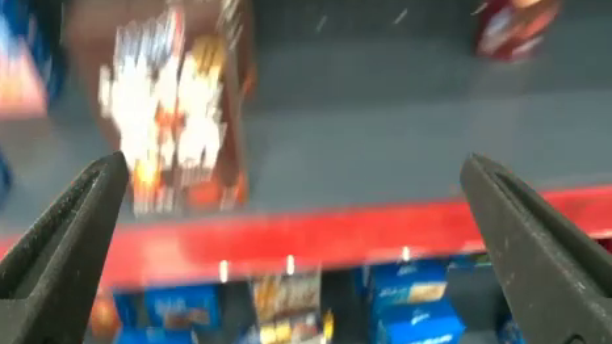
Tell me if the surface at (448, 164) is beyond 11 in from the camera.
Yes
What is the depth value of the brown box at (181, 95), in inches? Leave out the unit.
10.8
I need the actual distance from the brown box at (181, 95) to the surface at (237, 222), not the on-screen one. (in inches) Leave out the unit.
3.9
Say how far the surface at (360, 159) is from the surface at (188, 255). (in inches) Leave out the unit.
6.2
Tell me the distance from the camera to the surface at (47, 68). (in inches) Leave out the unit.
17.1
